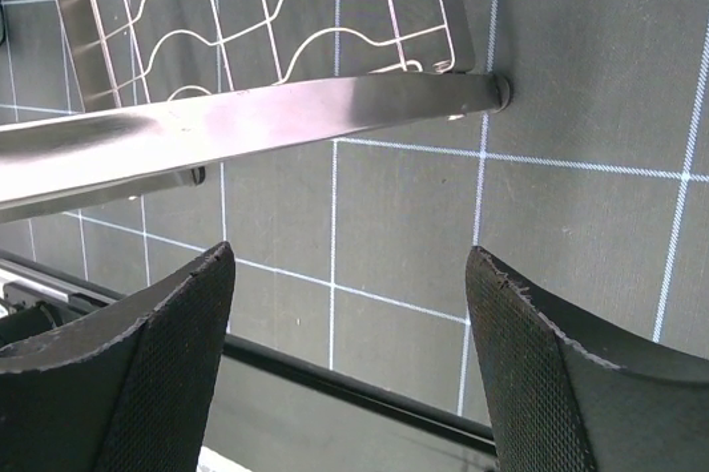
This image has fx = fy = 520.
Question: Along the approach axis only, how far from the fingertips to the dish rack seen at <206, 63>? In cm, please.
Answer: 25.8

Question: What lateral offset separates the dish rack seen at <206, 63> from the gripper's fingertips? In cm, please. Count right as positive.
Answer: -11.8

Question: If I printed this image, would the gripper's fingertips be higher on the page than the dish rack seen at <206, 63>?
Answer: no

